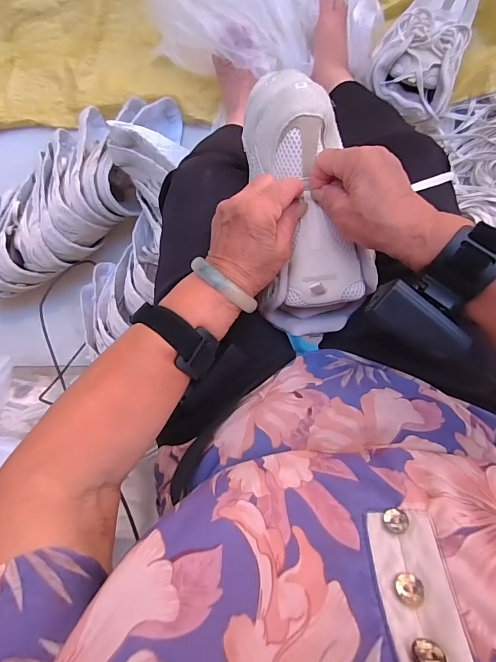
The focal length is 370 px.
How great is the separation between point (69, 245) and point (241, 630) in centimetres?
65.6

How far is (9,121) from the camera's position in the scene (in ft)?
2.334

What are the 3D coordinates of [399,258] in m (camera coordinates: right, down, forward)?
(0.112, -0.054, 0.272)

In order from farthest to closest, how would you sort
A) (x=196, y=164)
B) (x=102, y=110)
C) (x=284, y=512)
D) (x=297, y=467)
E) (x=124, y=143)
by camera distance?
1. (x=102, y=110)
2. (x=124, y=143)
3. (x=196, y=164)
4. (x=297, y=467)
5. (x=284, y=512)

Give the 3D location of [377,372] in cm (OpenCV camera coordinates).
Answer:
(12.3, 3.8, 35.8)

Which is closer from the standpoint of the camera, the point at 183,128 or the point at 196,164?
the point at 196,164

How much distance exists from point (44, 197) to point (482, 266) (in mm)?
689

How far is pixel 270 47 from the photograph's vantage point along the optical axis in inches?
22.64

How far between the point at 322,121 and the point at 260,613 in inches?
13.72

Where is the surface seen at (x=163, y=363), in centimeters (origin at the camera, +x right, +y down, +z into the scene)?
(-6.2, 2.3, 27.1)

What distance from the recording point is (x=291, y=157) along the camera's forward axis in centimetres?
32.3

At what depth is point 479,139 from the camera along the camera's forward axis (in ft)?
2.090

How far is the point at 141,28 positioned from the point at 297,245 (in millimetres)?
653

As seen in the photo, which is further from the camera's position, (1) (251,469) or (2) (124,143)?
(2) (124,143)

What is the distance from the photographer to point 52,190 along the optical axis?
63.0cm

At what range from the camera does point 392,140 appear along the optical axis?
385 mm

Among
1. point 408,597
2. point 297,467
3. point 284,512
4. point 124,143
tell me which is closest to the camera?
point 408,597

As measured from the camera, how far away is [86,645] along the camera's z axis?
15.6 cm

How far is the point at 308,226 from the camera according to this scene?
330 millimetres

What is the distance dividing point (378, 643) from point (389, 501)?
67mm

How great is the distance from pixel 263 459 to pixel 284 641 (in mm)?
100

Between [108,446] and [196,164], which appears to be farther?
[196,164]

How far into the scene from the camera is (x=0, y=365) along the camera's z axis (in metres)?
0.758
